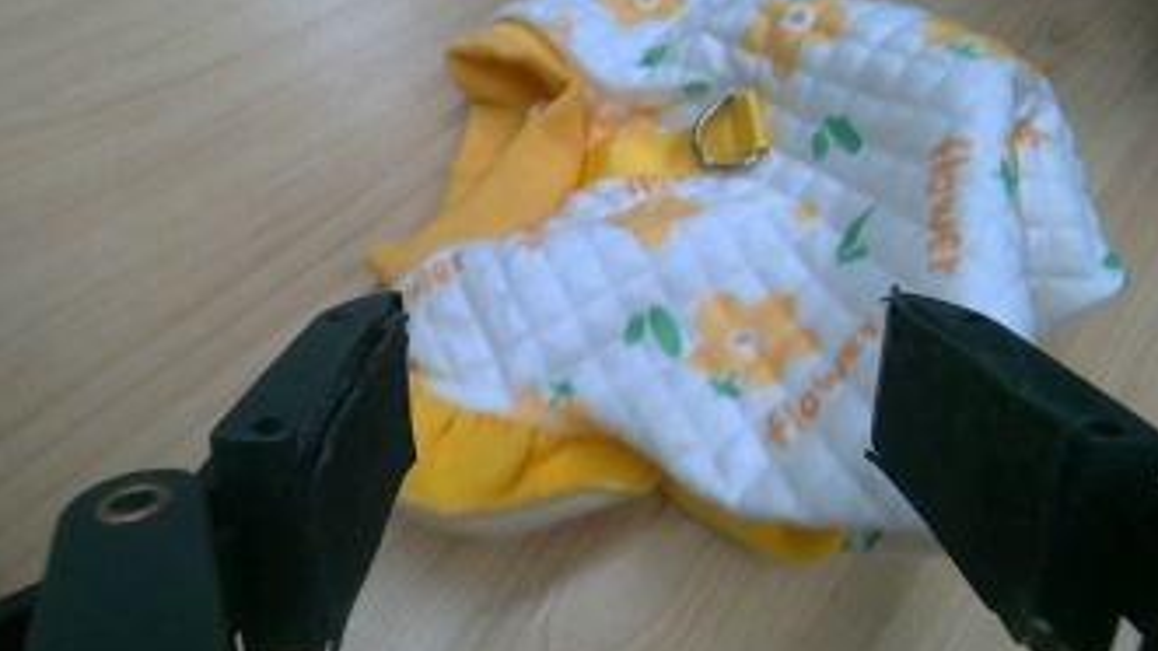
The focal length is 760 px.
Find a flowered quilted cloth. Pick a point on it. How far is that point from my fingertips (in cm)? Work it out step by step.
Where the fingertips would meet: at (628, 351), depth: about 11.4 cm
Flowered quilted cloth: at (641, 292), depth: about 18.1 cm
Ahead = object depth - fingertip depth = 18.1 - 11.4 = 6.7 cm
Right of the fingertips: about 0.9 cm
Down from the fingertips: about -1.0 cm
Distance = sqrt(ahead^2 + right^2 + down^2) = sqrt(6.7^2 + 0.9^2 + (-1.0)^2) = 6.8 cm
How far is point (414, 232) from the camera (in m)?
0.227
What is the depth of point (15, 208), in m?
0.220
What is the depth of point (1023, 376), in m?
0.077
